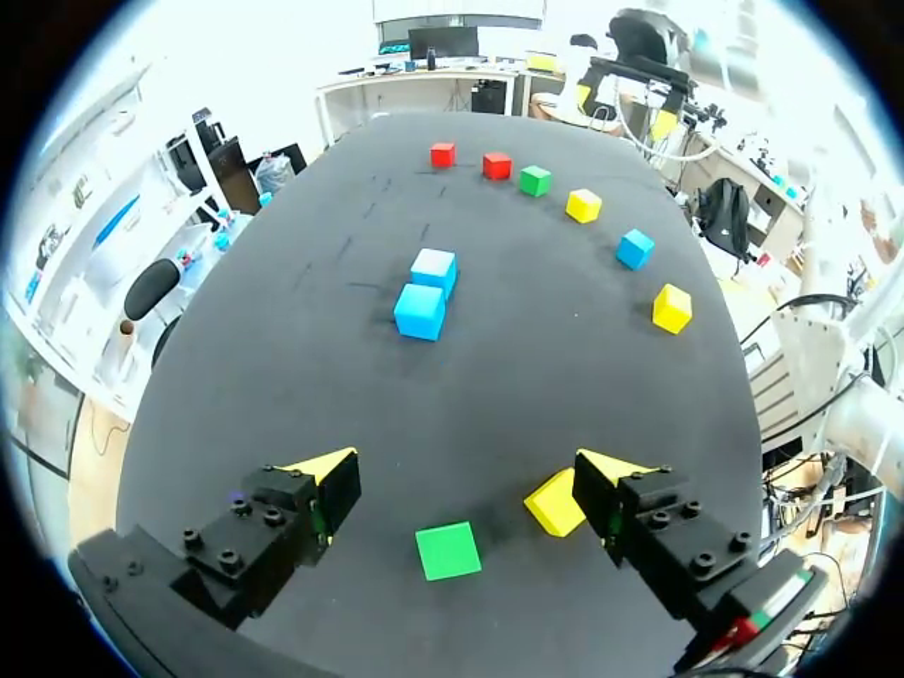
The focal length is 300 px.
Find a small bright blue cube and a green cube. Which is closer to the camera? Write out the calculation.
Small bright blue cube: at (418, 311), depth ≈ 21.3 cm
Green cube: at (447, 547), depth ≈ 13.3 cm
Depths: 13.3 < 21.3
Answer: green cube
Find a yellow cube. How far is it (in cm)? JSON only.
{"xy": [673, 311], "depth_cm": 22.2}
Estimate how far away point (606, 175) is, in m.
0.408
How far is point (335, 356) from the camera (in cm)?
22.6
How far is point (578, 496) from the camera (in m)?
0.092
